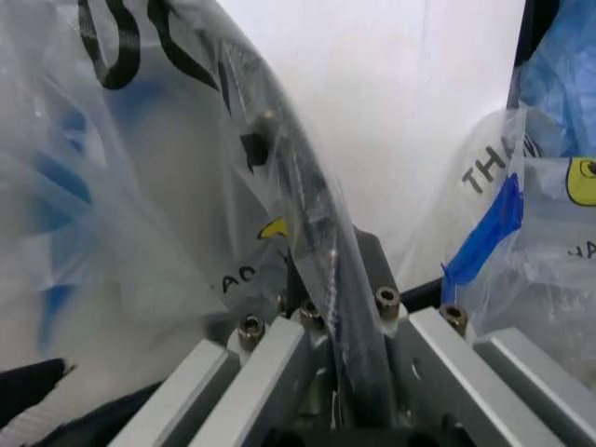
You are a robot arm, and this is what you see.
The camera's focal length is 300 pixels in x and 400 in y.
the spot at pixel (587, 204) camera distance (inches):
13
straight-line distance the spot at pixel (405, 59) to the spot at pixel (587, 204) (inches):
9
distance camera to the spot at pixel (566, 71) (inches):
20
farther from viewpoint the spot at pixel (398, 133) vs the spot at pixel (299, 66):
spot at pixel (398, 133)
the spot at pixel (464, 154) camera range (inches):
16
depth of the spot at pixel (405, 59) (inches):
14
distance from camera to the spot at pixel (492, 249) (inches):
14
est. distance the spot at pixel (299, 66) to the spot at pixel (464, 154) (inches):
9
